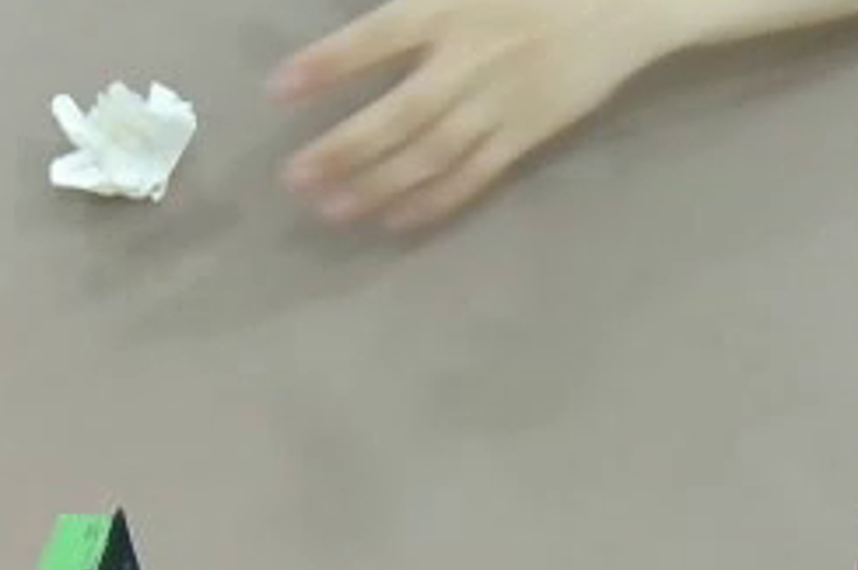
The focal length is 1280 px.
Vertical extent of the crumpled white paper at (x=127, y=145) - 3.0 cm
